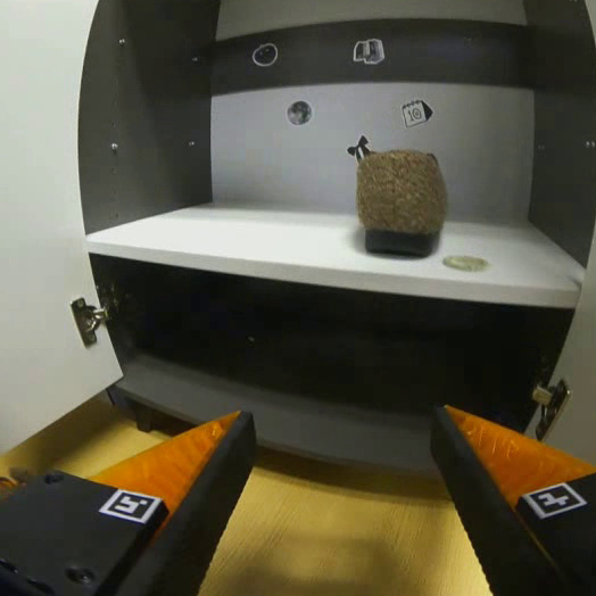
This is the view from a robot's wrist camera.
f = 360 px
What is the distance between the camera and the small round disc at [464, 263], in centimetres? 26.0 cm.
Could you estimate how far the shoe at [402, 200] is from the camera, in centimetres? 24.8 cm.
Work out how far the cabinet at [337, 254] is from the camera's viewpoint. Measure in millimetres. 283 mm.
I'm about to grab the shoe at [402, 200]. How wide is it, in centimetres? 6.6 cm.
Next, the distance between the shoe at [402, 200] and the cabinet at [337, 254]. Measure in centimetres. 7.1 cm.
